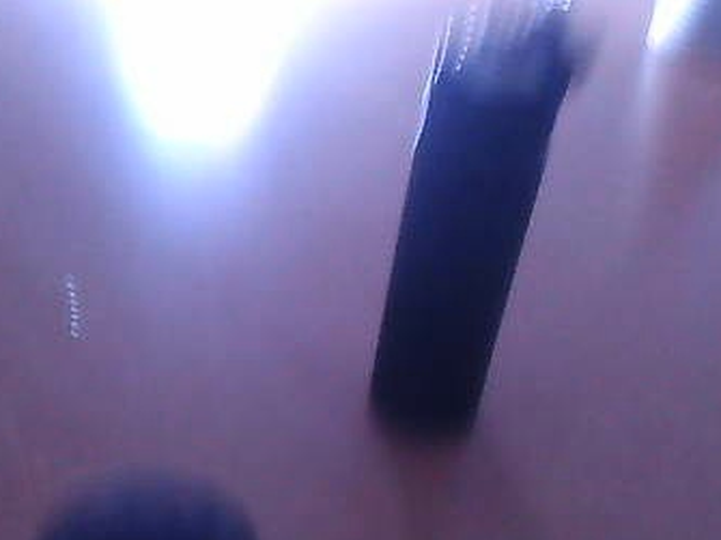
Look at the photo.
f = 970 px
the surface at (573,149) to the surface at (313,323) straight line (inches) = 15
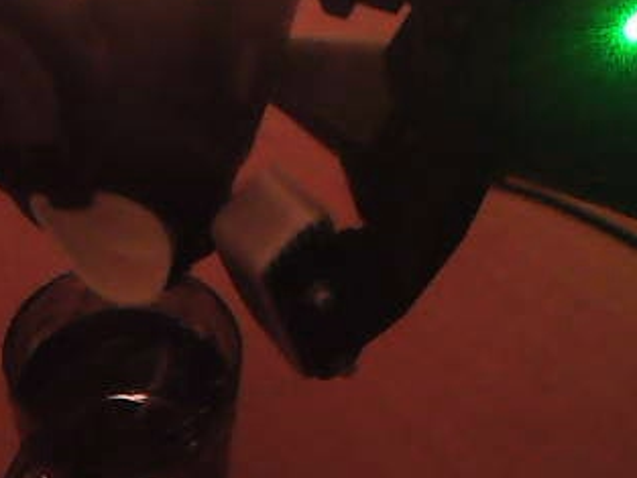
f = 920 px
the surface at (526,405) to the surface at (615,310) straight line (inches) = 3
